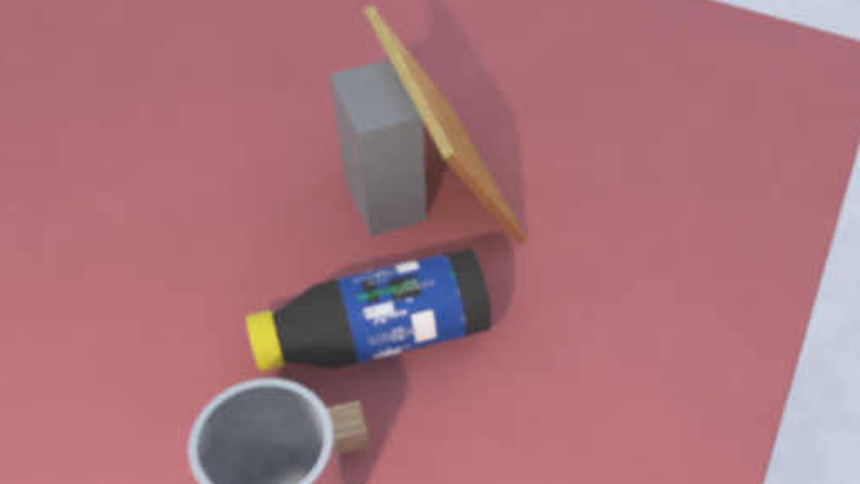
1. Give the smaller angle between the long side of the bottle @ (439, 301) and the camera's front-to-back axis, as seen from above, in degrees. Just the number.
76
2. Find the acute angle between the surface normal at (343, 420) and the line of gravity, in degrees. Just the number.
0
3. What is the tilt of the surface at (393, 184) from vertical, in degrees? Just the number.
0
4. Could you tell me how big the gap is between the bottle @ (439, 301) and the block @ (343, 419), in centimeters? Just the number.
2.3
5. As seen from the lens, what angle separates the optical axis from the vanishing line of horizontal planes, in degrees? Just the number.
51
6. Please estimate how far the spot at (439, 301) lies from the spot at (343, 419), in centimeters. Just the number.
7.8
